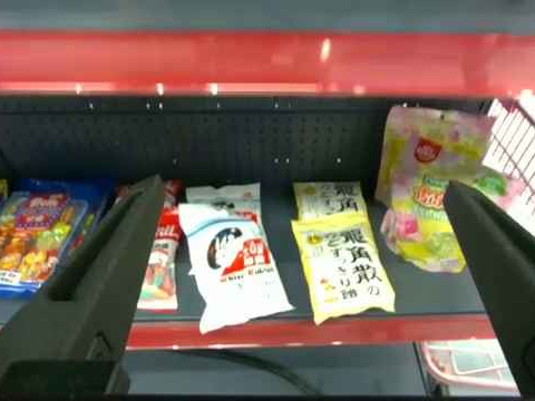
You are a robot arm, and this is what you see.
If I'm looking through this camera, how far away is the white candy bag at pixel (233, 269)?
approximately 52.4 cm
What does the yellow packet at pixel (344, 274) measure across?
approximately 11.6 cm
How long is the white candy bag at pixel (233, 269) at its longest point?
approximately 17.3 cm
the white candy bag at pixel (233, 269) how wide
approximately 11.3 cm
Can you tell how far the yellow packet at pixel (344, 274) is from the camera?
approximately 54.4 cm
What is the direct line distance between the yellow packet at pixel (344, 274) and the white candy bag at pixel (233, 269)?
approximately 16.4 cm
